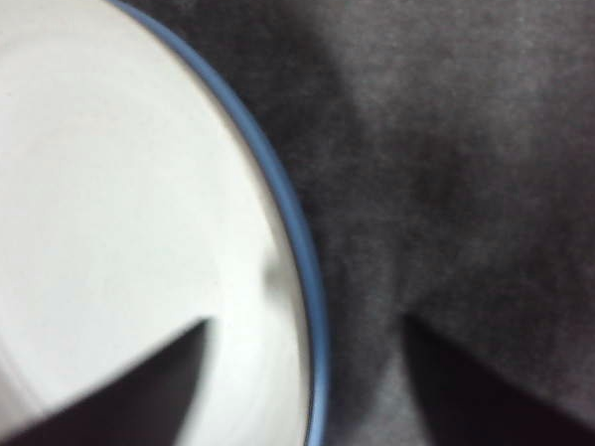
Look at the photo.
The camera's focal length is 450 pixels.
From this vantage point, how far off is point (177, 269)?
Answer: Around 15.3 centimetres.
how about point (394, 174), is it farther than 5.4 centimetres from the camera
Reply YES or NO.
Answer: YES
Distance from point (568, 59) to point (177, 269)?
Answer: That's roughly 12.5 centimetres.
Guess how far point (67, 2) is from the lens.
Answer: I'd estimate 12.9 centimetres.
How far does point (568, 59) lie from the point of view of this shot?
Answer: Point (568, 59) sits about 9.2 centimetres away.
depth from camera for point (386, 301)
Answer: Estimated at 12.5 centimetres.
